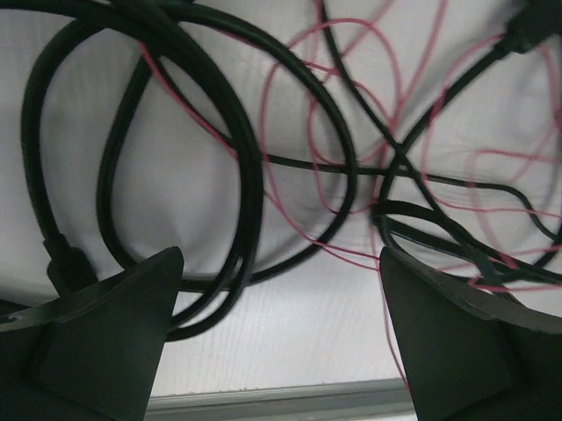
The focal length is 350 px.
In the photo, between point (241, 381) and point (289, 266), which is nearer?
point (289, 266)

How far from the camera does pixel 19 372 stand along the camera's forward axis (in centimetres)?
5.9

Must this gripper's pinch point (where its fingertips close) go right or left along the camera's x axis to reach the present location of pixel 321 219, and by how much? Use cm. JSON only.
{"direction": "right", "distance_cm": 2.0}

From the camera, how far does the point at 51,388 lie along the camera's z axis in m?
0.067

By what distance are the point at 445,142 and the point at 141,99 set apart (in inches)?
5.16

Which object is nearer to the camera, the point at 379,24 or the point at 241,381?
the point at 379,24

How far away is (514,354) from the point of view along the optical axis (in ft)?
0.208

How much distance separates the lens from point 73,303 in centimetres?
8.6

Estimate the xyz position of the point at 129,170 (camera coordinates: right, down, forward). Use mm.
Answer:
(-59, -17, 131)

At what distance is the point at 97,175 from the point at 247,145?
6.0 centimetres

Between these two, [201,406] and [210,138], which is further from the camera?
[201,406]

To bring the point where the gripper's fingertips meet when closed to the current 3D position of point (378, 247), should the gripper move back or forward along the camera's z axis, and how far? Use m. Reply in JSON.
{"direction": "forward", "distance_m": 0.027}

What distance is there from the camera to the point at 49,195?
12.8 centimetres

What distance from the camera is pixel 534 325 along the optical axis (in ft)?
0.217

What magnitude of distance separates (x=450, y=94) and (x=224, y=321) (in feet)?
0.480

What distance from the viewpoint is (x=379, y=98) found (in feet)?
0.464

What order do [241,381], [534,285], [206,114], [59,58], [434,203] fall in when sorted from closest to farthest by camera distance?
[59,58]
[206,114]
[434,203]
[241,381]
[534,285]

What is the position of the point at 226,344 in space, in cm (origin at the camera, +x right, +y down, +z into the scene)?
(-3.0, 6.8, 18.2)

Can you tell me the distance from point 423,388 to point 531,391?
0.049 meters

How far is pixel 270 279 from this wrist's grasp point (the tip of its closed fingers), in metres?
0.021

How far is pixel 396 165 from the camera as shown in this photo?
15.0cm

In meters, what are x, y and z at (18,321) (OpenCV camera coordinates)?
(-0.055, 0.022, 0.072)

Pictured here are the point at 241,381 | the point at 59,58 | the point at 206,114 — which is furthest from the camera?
the point at 241,381

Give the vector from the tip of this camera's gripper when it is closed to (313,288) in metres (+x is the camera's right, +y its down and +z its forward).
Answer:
(0.018, 0.020, 0.030)

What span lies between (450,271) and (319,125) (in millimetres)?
120

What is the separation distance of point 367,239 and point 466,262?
0.225 feet

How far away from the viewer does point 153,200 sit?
0.138m
